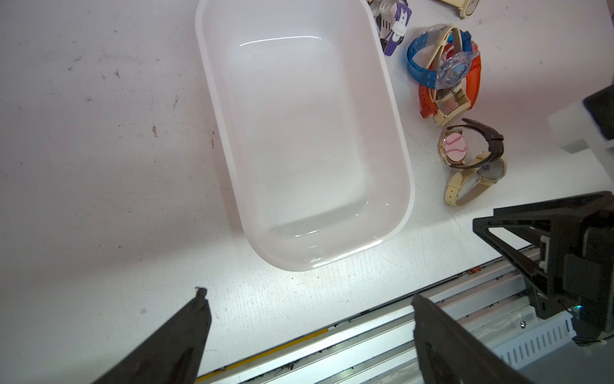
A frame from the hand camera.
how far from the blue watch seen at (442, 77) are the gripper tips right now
about 28.3 cm
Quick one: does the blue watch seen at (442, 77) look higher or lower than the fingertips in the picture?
higher
